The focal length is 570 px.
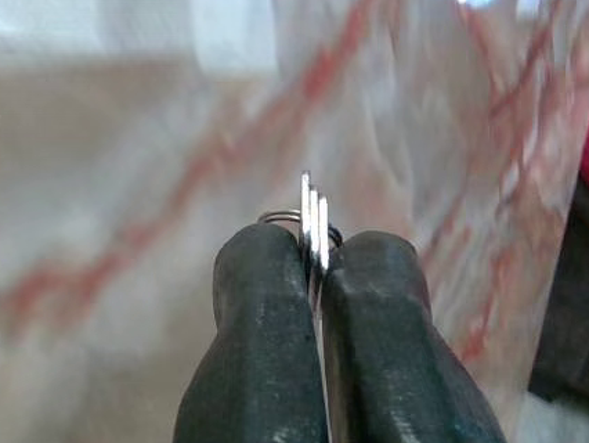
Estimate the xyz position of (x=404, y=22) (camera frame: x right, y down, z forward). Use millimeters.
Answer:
(49, -90, 259)

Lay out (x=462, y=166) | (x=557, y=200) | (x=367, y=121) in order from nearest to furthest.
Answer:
(x=367, y=121) → (x=462, y=166) → (x=557, y=200)

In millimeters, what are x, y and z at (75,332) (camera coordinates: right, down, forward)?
(-70, 35, 175)

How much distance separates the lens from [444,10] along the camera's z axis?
0.281m

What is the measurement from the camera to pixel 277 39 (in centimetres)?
20.3

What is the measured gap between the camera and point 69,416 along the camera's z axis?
7.19 inches

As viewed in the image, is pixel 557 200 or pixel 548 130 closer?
pixel 548 130

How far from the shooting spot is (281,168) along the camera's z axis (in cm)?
22.6

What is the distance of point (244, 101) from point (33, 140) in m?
0.077

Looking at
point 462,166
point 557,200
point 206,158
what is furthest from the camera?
point 557,200

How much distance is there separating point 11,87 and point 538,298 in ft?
1.746

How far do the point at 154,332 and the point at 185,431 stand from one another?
14.6 centimetres

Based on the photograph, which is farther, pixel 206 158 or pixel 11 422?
pixel 206 158

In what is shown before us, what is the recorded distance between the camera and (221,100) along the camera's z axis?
7.59 inches

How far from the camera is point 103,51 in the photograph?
155 millimetres

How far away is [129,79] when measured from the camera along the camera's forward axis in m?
0.164

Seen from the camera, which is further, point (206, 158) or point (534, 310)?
point (534, 310)

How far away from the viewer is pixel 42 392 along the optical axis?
172 millimetres

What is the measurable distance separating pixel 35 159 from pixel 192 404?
0.111 m

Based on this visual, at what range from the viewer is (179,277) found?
7.93 inches

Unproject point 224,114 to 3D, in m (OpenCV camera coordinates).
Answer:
(-0.025, -0.037, 0.196)

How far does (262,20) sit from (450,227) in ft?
0.689

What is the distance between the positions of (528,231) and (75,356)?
1.318 ft
